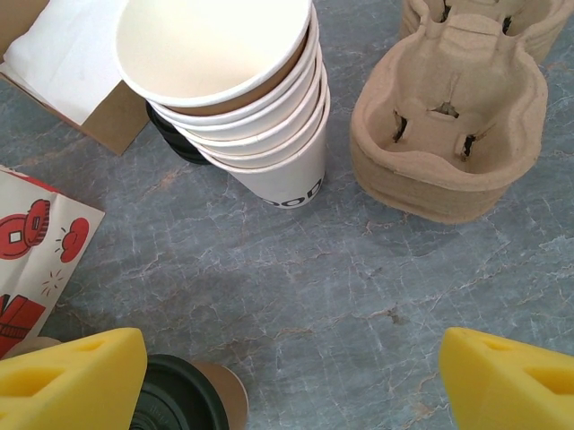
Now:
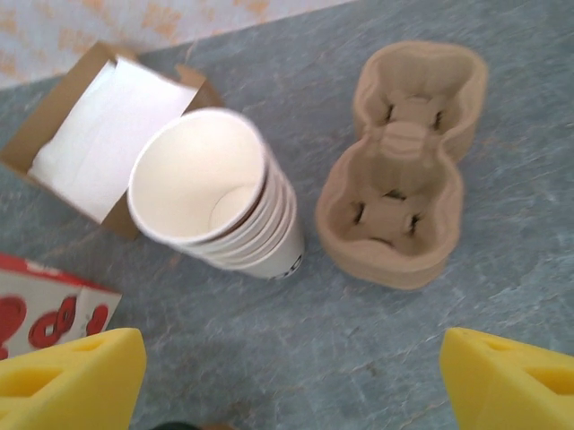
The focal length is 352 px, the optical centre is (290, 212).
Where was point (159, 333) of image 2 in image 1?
[146, 260]
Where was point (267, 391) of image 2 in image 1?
[269, 332]
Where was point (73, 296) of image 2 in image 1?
[46, 201]
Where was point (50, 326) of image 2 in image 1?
[17, 233]
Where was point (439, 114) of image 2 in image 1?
[507, 19]
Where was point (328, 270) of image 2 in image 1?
[350, 201]
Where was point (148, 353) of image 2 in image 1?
[132, 281]
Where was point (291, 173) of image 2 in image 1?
hidden
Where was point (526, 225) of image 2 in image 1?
out of view
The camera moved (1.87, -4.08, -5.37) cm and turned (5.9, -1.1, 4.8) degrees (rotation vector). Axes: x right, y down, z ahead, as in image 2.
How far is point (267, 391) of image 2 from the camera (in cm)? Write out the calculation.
Same point in image 1: (269, 332)
Lens distortion: small
Corrected for the turn = (269, 332) rotated by (-5.9, 1.1, -4.8) degrees = (287, 375)
Parallax in x = 287 - 267 = 20 px
Pixels from centre = 287 - 290 = -3 px
Depth = (focal length × move right - pixels from centre × move ahead) / parallax = (352 × 1.87 - (-3) × (-5.37)) / 20 = (658.24 - 16.11) / 20 = 642.13 / 20 = 32.1 cm
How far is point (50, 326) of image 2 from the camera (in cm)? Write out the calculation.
Same point in image 1: (17, 233)
Lens distortion: small
Corrected for the turn = (17, 233) rotated by (-5.9, 1.1, -4.8) degrees = (28, 292)
Parallax in y = 292 - 326 = -34 px
Pixels from centre = 292 - 212 = 80 px
Depth = (focal length × move down - pixels from centre × move ahead) / parallax = (352 × (-4.08) - 80 × (-5.37)) / (-34) = (-1436.16 - (-429.6)) / (-34) = -1006.56 / (-34) = 29.6 cm
